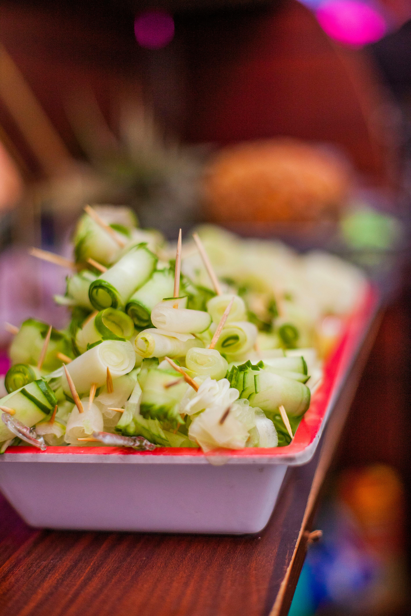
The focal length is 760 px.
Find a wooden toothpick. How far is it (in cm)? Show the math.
Pixel: (177, 270)
Opposite edges: (175, 307), (180, 229)
Apparent size = √((180 − 175)² + (307 − 229)²) = 78 px
Actual size ≈ 4.3 cm
Depth = focal length × actual size / apparent size = 760 × 4.3 / 78 = 41.9 cm
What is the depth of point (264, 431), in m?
0.381
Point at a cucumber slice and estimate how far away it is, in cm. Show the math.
Pixel: (122, 278)
Opposite edges: (93, 306), (151, 252)
Apparent size = √((151 − 93)² + (306 − 252)²) = 79 px
Actual size ≈ 4.4 cm
Depth = focal length × actual size / apparent size = 760 × 4.4 / 79 = 42.3 cm
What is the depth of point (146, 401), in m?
0.375
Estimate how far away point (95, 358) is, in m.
0.387
